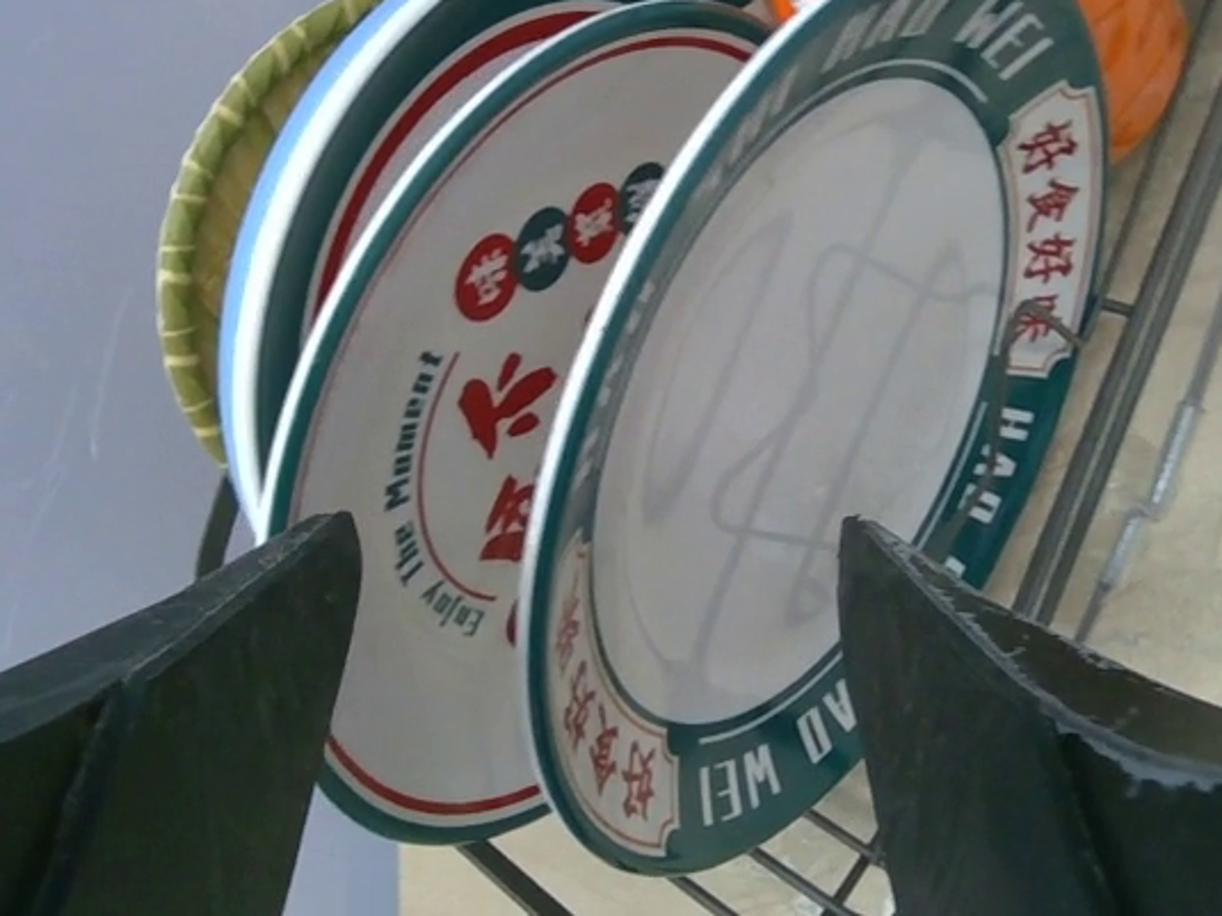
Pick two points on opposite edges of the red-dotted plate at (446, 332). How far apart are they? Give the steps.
Real size ≈ 16.2 cm
Opposite edges: (352, 816), (580, 24)
Apparent size = √((580 − 352)² + (816 − 24)²) = 824 px
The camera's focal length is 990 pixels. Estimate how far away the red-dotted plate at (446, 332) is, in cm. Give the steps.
Distance = focal length × real size / apparent size = 990 × 16.2 / 824 = 19.5 cm
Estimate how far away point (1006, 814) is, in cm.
8.0
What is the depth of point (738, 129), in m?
0.147
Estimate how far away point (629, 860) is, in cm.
18.8
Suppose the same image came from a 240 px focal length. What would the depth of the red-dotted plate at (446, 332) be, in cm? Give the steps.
Distance = focal length × real size / apparent size = 240 × 16.2 / 824 = 4.7 cm
